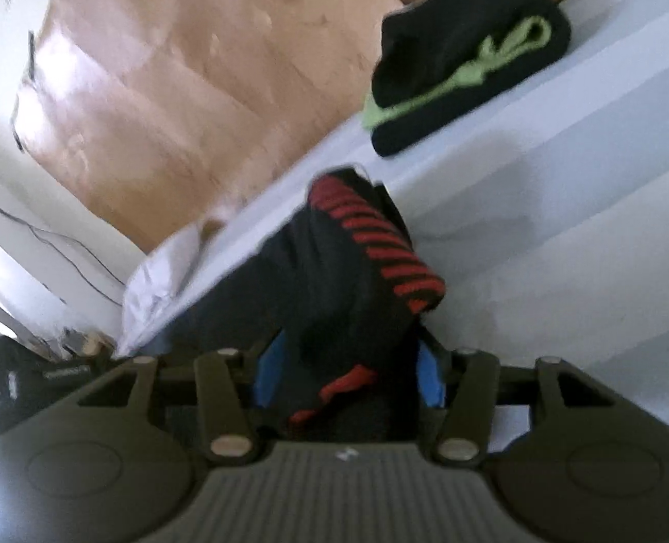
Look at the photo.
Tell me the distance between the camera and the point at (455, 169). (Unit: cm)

About 22.2 cm.

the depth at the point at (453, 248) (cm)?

18.5 cm.

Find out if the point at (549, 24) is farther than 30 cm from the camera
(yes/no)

no

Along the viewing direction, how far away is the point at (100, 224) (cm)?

Around 79.4 cm.

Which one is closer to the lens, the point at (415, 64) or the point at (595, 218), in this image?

Going with the point at (595, 218).

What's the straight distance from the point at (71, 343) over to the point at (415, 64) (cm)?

My estimate is 100.6 cm.

